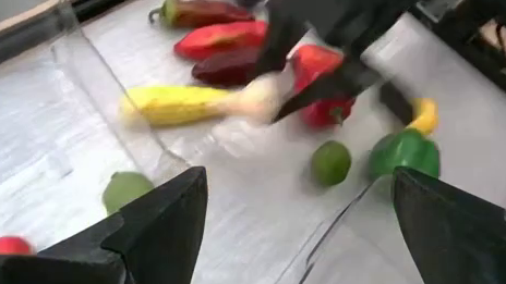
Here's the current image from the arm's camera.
| jaw tip to the dark red round fruit at (8, 245) distance (millimetres) | 296 |
